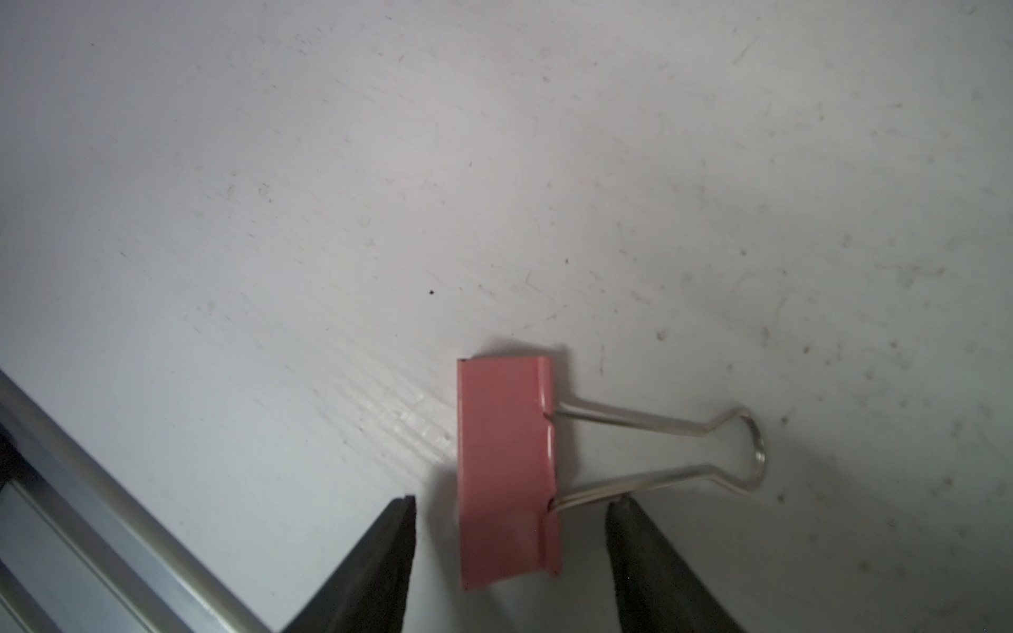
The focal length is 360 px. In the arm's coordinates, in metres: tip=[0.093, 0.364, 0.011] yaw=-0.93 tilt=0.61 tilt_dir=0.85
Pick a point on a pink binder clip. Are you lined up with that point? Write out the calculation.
Pink binder clip: at (512, 502)
Where the gripper would land, going straight down: (509, 515)
Gap right in the picture ~ 0.001 m
Gap up in the picture ~ 0.005 m
Picture right, in the arm's axes = (cos(yaw), sin(yaw)) = (cos(-0.93), sin(-0.93)) = (0.598, -0.802)
Picture up, in the arm's axes = (-sin(yaw), cos(yaw)) = (0.802, 0.598)
Move = gap right * picture right + gap up * picture up = 0.001 * (0.598, -0.802) + 0.005 * (0.802, 0.598) = (0.005, 0.002) m
Target = tip + move = (0.093, 0.364) + (0.005, 0.002) = (0.098, 0.366) m
Length of the move = sqrt(0.005**2 + 0.002**2) = 0.005 m
Lined up (within 0.02 m)? 0.005 < 0.02, so yes
